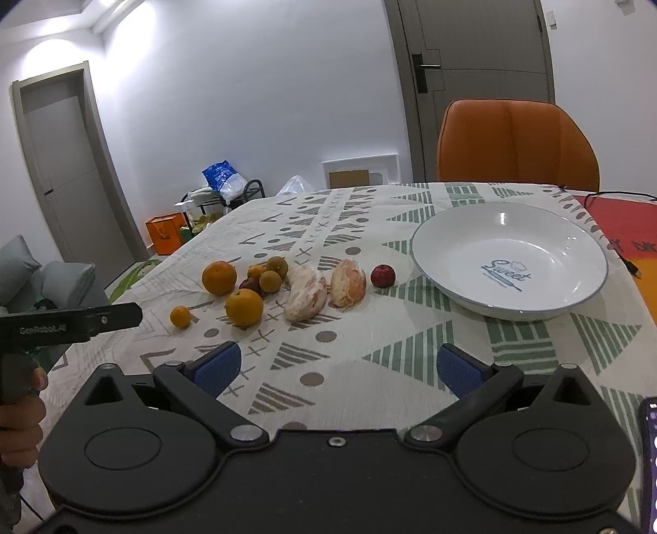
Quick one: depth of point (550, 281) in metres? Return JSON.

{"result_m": 0.254}

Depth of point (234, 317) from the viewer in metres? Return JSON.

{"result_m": 0.289}

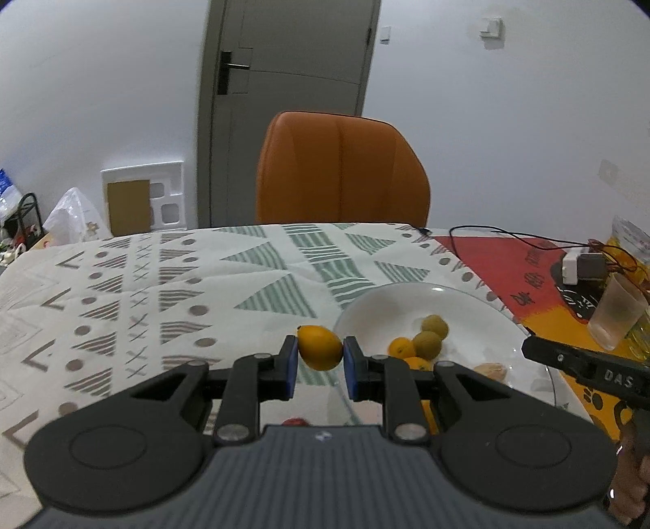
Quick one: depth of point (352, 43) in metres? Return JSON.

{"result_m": 1.332}

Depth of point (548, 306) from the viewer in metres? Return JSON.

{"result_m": 0.387}

